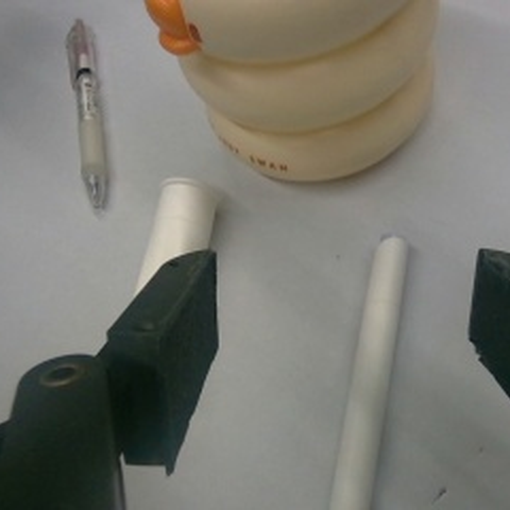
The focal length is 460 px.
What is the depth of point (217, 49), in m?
0.140
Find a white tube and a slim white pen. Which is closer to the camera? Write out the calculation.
White tube: at (370, 377), depth ≈ 16.2 cm
Slim white pen: at (79, 39), depth ≈ 27.8 cm
Depths: 16.2 < 27.8
Closer to the camera: white tube
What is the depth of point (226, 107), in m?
0.167
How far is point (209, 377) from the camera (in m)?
0.176
